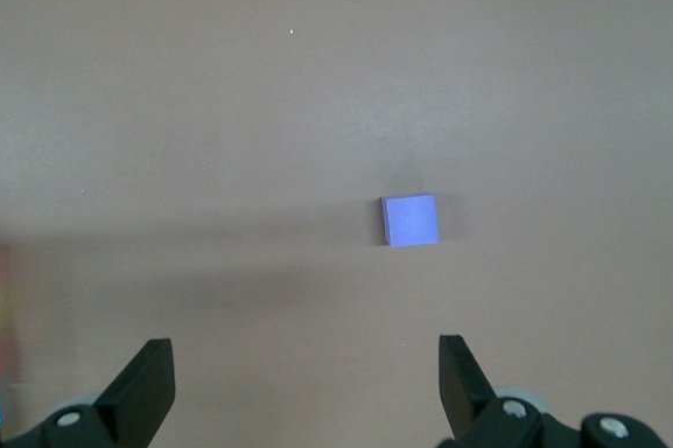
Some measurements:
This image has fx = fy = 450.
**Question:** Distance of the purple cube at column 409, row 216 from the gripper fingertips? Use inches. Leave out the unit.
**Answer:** 16.0

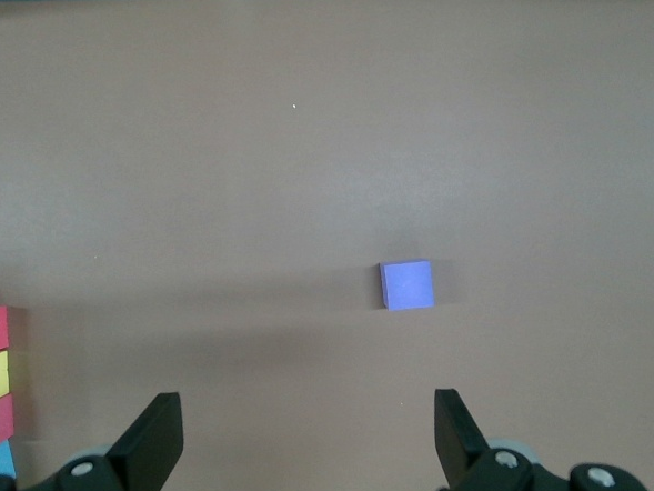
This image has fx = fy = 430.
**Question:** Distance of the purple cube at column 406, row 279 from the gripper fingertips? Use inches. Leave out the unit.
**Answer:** 16.0

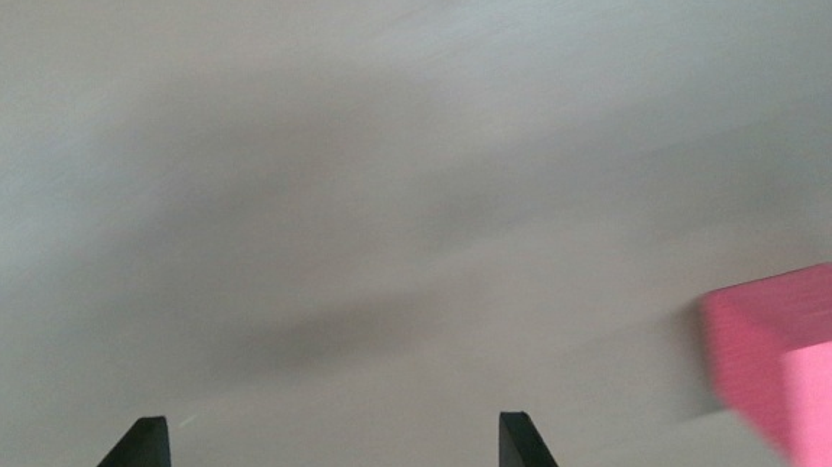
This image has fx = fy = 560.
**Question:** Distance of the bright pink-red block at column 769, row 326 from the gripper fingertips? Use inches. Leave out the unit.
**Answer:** 7.7

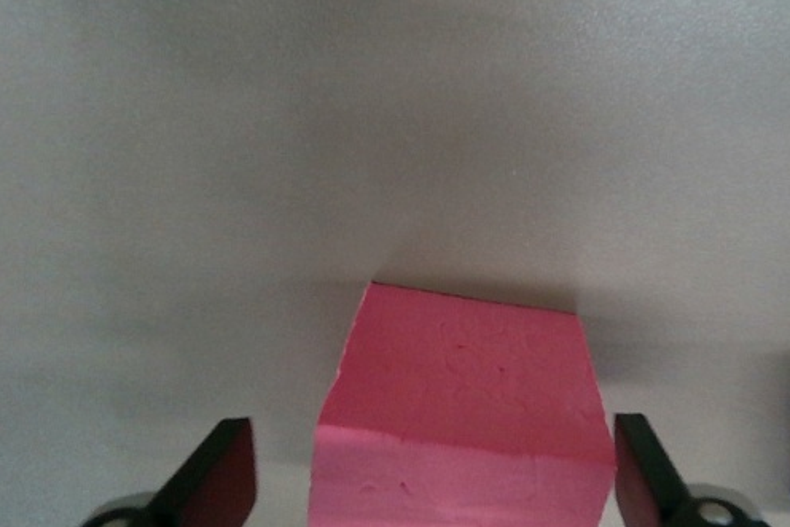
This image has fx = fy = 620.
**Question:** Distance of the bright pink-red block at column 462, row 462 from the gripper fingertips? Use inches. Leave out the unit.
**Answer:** 1.8

